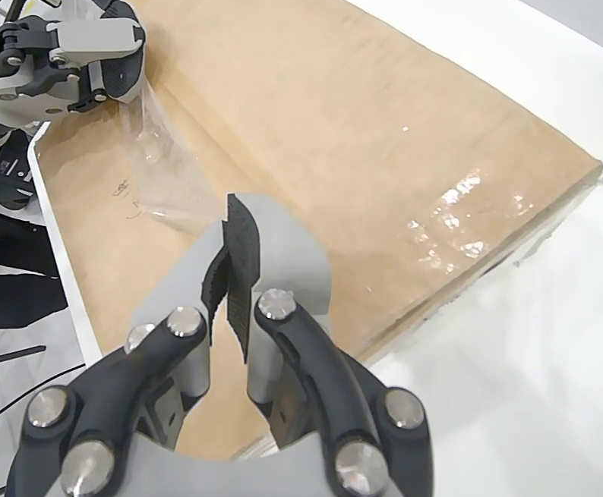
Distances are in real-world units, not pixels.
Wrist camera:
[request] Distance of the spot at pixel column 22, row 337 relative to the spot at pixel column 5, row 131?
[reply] Around 1465 mm.
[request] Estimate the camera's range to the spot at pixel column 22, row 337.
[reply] Around 1332 mm.
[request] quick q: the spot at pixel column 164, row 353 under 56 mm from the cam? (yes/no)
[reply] No.
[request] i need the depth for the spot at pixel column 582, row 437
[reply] Around 253 mm.
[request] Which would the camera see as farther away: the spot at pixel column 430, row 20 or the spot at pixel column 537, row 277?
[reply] The spot at pixel column 430, row 20.
